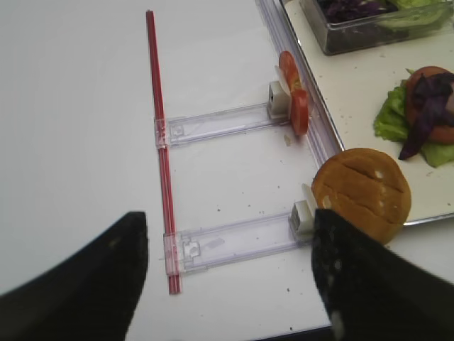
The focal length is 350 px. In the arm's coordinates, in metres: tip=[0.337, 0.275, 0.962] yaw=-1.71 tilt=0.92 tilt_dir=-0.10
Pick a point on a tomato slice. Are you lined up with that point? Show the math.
Tomato slice: pixel (299, 109)
Spot straight below the gripper: (239, 311)
Error right in the image: about 0.063 m
Error up in the image: about 0.174 m
Image right, in the arm's axes = (cos(yaw), sin(yaw)) = (cos(-1.71), sin(-1.71)) = (-0.139, -0.990)
Image up, in the arm's axes = (-sin(yaw), cos(yaw)) = (0.990, -0.139)
Move = error right * image right + error up * image up = 0.063 * (-0.139, -0.990) + 0.174 * (0.990, -0.139) = (0.164, -0.087) m
Target = tip + move = (0.337, 0.275) + (0.164, -0.087) = (0.501, 0.188) m
Length of the move = sqrt(0.164^2 + (-0.087)^2) = 0.186 m
Lined up (within 0.02 m)? 0.186 >= 0.02, so no
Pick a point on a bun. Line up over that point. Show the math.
Bun: pixel (362, 184)
Spot straight below the gripper: (239, 311)
Error right in the image: about 0.105 m
Error up in the image: about 0.089 m
Image right, in the arm's axes = (cos(yaw), sin(yaw)) = (cos(-1.71), sin(-1.71)) = (-0.139, -0.990)
Image up, in the arm's axes = (-sin(yaw), cos(yaw)) = (0.990, -0.139)
Move = error right * image right + error up * image up = 0.105 * (-0.139, -0.990) + 0.089 * (0.990, -0.139) = (0.074, -0.116) m
Target = tip + move = (0.337, 0.275) + (0.074, -0.116) = (0.411, 0.159) m
Length of the move = sqrt(0.074^2 + (-0.116)^2) = 0.138 m
Lined up to begin with (within 0.02 m)? 0.138 >= 0.02, so no
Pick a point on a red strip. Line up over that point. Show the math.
Red strip: pixel (164, 168)
Spot straight below the gripper: (239, 311)
Error right in the image: about -0.078 m
Error up in the image: about 0.143 m
Image right, in the arm's axes = (cos(yaw), sin(yaw)) = (cos(-1.71), sin(-1.71)) = (-0.139, -0.990)
Image up, in the arm's axes = (-sin(yaw), cos(yaw)) = (0.990, -0.139)
Move = error right * image right + error up * image up = -0.078 * (-0.139, -0.990) + 0.143 * (0.990, -0.139) = (0.152, 0.057) m
Target = tip + move = (0.337, 0.275) + (0.152, 0.057) = (0.489, 0.332) m
Length of the move = sqrt(0.152^2 + 0.057^2) = 0.162 m
Lined up to begin with (within 0.02 m)? 0.162 >= 0.02, so no
